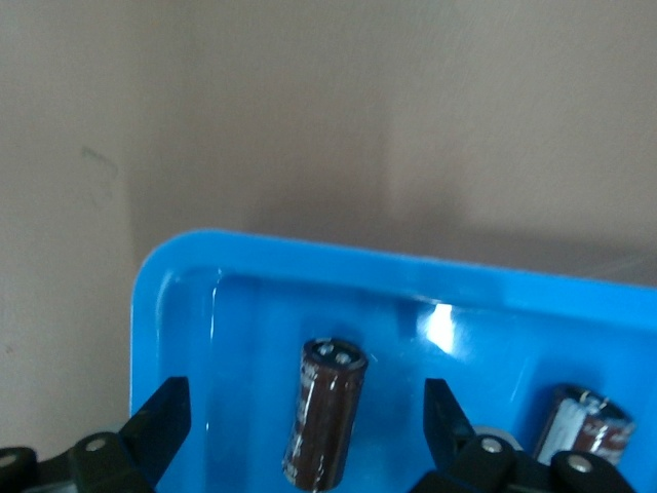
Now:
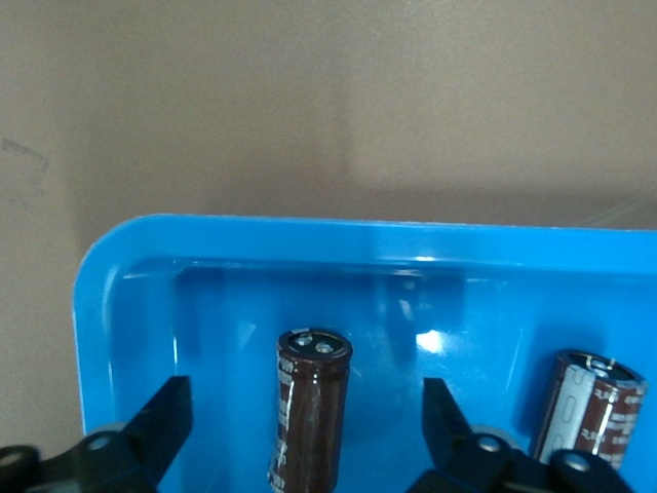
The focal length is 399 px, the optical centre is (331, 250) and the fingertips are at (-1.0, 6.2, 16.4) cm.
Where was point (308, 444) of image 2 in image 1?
[321, 440]
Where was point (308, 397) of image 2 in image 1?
[325, 400]
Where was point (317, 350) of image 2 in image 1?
[337, 360]
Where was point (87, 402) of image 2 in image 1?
[136, 382]
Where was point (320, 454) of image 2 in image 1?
[331, 450]
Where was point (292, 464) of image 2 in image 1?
[305, 456]
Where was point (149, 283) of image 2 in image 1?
[196, 287]
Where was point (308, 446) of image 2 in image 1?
[321, 442]
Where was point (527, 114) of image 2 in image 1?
[549, 166]
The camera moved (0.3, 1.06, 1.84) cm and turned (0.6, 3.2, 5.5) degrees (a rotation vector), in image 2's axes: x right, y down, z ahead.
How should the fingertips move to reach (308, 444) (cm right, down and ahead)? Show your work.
In image 1: (321, 440)
Lens distortion: small
Without the rotation = (321, 440) rotated by (-0.6, -3.2, -5.5) degrees = (317, 447)
Disparity in x = 317 - 308 = 9 px, too small to triangulate
Depth by eye: about 14.5 cm
Right of the camera = (x - centre x) * depth / focal length = (308 - 331) * 14.5 / 399 = -0.8 cm
Down from the camera = (y - centre y) * depth / focal length = (444 - 250) * 14.5 / 399 = 7.1 cm
Offset = (right, down, depth) - fingertips = (-0.8, 7.1, 14.5) - (-1.0, 6.2, 16.4) = (0.2, 0.9, -1.9) cm
Between the fingers? yes
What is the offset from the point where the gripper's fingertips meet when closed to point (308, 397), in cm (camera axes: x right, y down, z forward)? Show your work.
In image 1: (325, 400)
Lens distortion: small
Without the rotation = (325, 400) rotated by (-0.6, -3.2, -5.5) degrees = (317, 406)
Disparity in x = 317 - 308 = 9 px, too small to triangulate
Depth by eye: about 14.1 cm
Right of the camera = (x - centre x) * depth / focal length = (308 - 331) * 14.1 / 399 = -0.8 cm
Down from the camera = (y - centre y) * depth / focal length = (397 - 250) * 14.1 / 399 = 5.2 cm
Offset = (right, down, depth) - fingertips = (-0.8, 5.2, 14.1) - (-1.0, 6.2, 16.4) = (0.2, -1.0, -2.3) cm
Between the fingers? maybe
